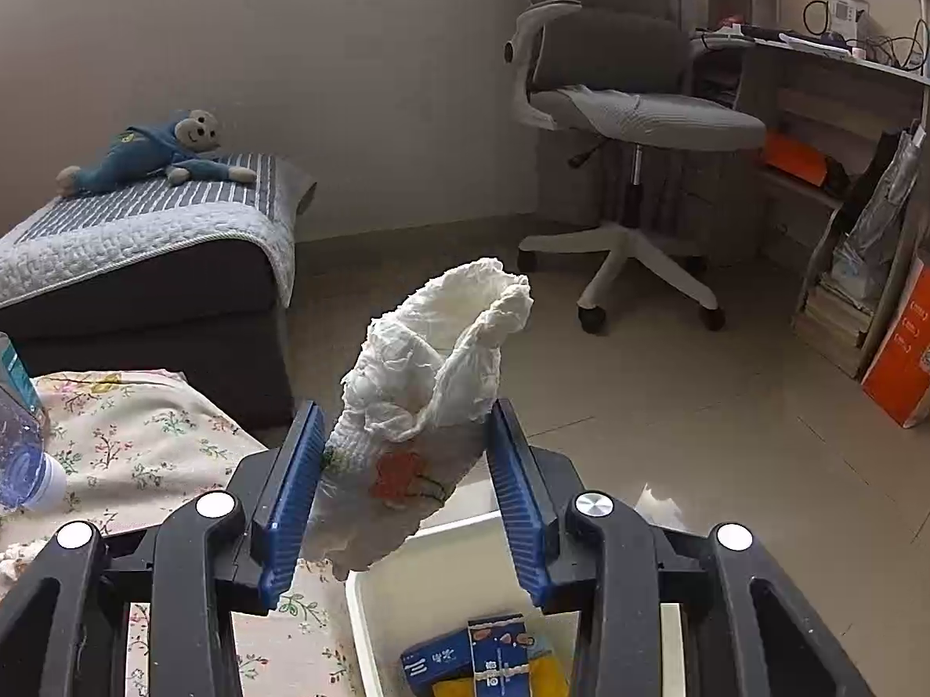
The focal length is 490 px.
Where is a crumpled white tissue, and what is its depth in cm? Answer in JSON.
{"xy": [432, 380], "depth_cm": 10.8}
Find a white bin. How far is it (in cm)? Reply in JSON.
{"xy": [377, 669], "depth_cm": 23.7}
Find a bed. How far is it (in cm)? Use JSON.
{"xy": [150, 247], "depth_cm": 58.3}
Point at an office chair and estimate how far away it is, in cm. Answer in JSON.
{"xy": [627, 113], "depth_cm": 75.5}
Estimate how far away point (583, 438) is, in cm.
74.7
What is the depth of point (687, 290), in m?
1.011
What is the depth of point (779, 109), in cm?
106.4
